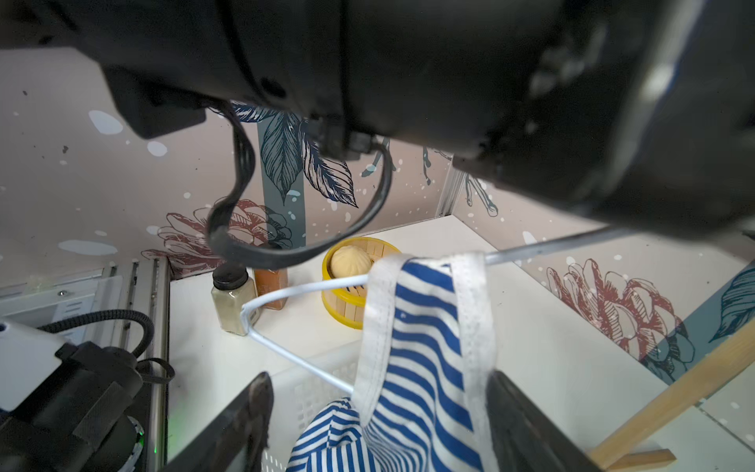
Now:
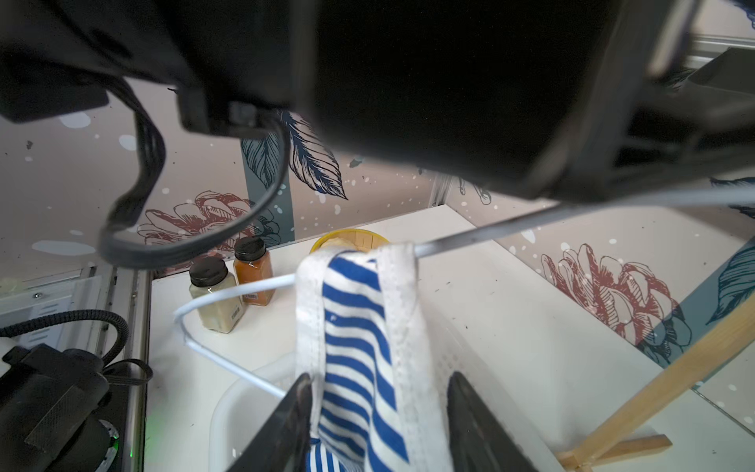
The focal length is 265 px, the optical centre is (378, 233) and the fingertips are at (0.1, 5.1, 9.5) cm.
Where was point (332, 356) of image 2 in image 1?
[395, 349]
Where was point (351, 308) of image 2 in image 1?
[421, 307]
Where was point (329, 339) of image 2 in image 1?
[395, 334]
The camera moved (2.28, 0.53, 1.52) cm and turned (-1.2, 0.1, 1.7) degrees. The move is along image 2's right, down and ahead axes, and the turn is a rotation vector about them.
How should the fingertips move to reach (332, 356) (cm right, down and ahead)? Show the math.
Same point in image 1: (395, 349)
Lens distortion: small
Corrected for the turn = (395, 349) rotated by (1.2, -0.1, -1.7) degrees = (398, 342)
Shift in x = 398 − 332 = 66 px
Pixels from centre = 398 − 378 = 20 px
Depth = (focal length × move right − pixels from centre × move ahead) ÷ shift = (265 × 2.28 − 20 × 1.52) ÷ 66 = (604.2 − 30.4) ÷ 66 = 573.8 ÷ 66 = 8.7 cm
Right of the camera ≈ -1.5 cm
Down from the camera ≈ 3.8 cm
Offset = (right, down, depth) − fingertips = (-1.5, 3.8, 8.7) − (0.1, 5.1, 9.5) = (-1.6, -1.3, -0.8) cm
Would closing now pinch that exact spot? maybe
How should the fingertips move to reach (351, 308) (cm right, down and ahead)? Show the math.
Same point in image 1: (421, 307)
Lens distortion: small
Corrected for the turn = (421, 307) rotated by (1.2, -0.1, -1.7) degrees = (422, 300)
Shift in x = 422 − 351 = 71 px
Pixels from centre = 422 − 378 = 44 px
Depth = (focal length × move right − pixels from centre × move ahead) ÷ shift = (265 × 2.28 − 44 × 1.52) ÷ 71 = (604.2 − 66.88) ÷ 71 = 537.32 ÷ 71 = 7.6 cm
Right of the camera = (x − centre x) × depth ÷ focal length = (351 − 378) × 7.6 ÷ 265 = -0.8 cm
Down from the camera = (y − centre y) × depth ÷ focal length = (308 − 233) × 7.6 ÷ 265 = 2.2 cm
Offset = (right, down, depth) − fingertips = (-0.8, 2.2, 7.6) − (0.1, 5.1, 9.5) = (-0.9, -2.9, -1.9) cm
Would closing now pinch that exact spot? no
